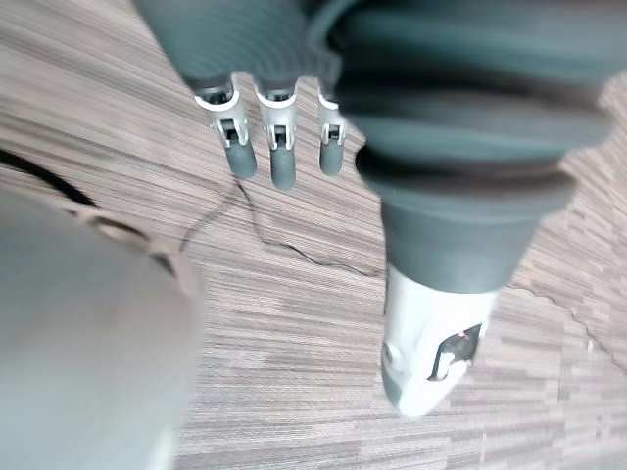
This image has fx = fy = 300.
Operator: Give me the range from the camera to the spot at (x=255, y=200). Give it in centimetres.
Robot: Close to 62 cm.
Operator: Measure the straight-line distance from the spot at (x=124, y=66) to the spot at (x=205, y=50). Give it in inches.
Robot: roughly 24 in
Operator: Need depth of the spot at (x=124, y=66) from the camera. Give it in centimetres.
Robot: Maybe 51 cm.
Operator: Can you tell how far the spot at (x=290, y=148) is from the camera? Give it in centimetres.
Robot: Estimated at 15 cm.
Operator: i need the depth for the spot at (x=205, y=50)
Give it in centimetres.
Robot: Maybe 6 cm.
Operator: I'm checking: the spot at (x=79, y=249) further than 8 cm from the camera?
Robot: yes
